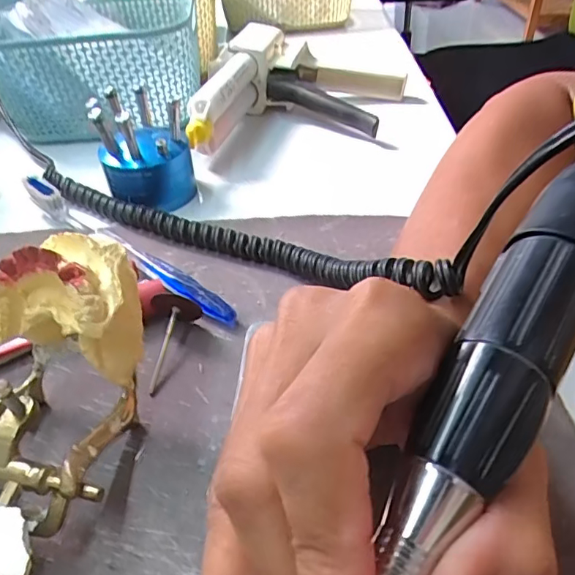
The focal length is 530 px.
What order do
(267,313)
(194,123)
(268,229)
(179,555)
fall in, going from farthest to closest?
(194,123) > (268,229) > (267,313) > (179,555)

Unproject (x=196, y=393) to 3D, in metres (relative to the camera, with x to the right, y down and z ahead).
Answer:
(-0.041, 0.048, 0.238)

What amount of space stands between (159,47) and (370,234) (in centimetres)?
21.6

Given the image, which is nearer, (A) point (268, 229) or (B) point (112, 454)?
(B) point (112, 454)

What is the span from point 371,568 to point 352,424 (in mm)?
27

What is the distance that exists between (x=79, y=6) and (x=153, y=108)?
0.123 m

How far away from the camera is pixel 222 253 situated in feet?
1.020

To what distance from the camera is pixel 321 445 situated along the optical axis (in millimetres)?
101

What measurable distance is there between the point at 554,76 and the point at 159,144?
0.804 ft

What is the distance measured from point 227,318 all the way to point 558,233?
0.162 meters

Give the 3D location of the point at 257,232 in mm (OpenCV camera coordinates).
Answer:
(-18, -34, 329)

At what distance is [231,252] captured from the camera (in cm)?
30.6

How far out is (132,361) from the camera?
215mm

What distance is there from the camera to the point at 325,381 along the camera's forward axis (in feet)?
0.359

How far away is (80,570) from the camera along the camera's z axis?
0.184 meters

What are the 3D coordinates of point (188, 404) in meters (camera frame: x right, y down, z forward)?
(-0.044, 0.052, 0.234)

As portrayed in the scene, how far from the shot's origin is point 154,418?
0.752 ft

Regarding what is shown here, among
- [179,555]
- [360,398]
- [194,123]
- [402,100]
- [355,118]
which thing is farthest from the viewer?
[402,100]

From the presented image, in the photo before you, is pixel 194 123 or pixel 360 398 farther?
pixel 194 123

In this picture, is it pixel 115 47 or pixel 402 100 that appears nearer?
pixel 115 47

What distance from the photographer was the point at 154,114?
0.419m

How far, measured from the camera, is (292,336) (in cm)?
13.9

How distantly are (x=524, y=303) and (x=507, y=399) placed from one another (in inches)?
1.00
